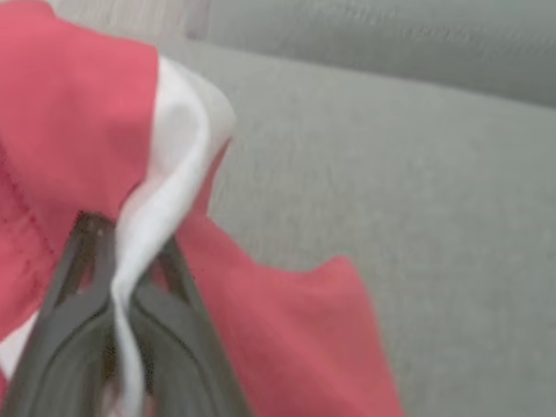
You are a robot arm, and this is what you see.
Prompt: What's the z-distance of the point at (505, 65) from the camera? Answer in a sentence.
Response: The camera is 19.0 in from the point at (505, 65).

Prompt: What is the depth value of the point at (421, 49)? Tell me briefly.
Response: Roughly 18.5 in.

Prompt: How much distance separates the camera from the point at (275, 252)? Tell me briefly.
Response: Approximately 8.7 in.

